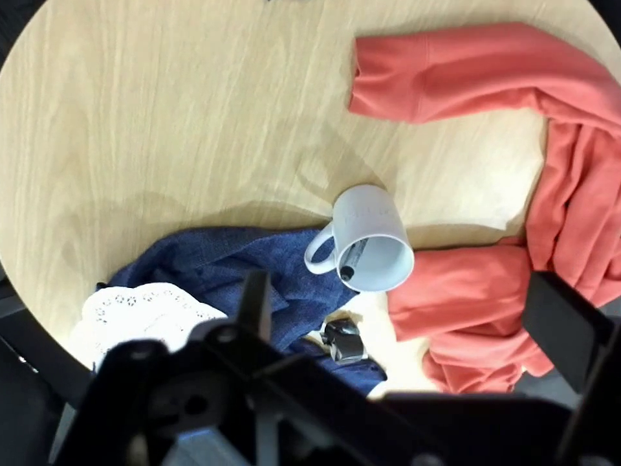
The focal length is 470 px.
Please compute the straight-line distance between the point at (340, 194) and the marker at (353, 255). (in mm) No need to be exact. around 107 millimetres
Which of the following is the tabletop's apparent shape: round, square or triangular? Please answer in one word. Round
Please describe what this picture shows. The picture shows a light wooden table, seen from above, holding a white mug with a dark pen-like object inside, a red garment, dark blue fabric and a white patterned cloth, with parts of a black gripper in the foreground.
Estimate the distance between the camera and the marker at (353, 255). (in mm) No need to be exact. around 561 millimetres
What's the range from the camera to the point at (357, 239)? (in mm) No need to be exact. around 524 millimetres
How much distance separates the camera from the point at (584, 247)? (in mm) No need to be exact. around 597 millimetres
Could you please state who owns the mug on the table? The owner of the mug cannot be determined from the photo.
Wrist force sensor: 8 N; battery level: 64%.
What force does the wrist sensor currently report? It reports 8 N.
